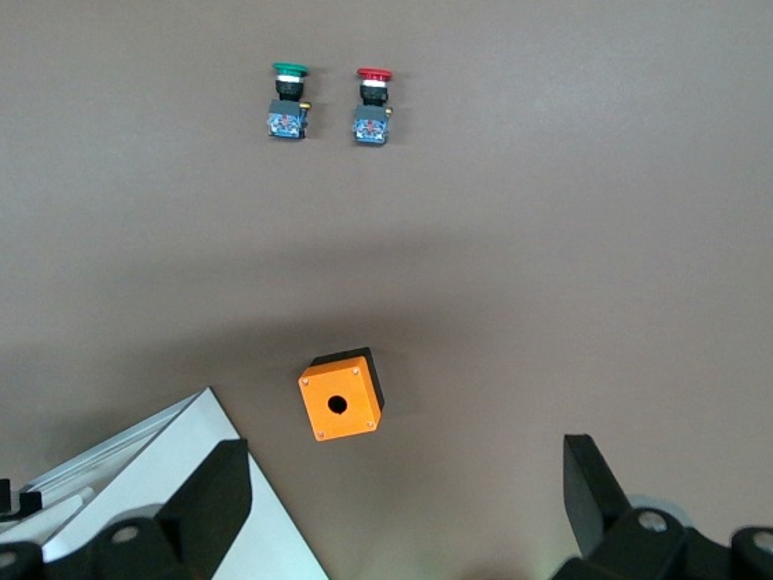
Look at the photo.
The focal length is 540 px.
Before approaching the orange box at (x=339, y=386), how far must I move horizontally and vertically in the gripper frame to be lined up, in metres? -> You'd move 0.099 m left and 0.138 m down.
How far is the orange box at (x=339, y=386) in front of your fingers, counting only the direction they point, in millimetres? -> 414 mm or so.
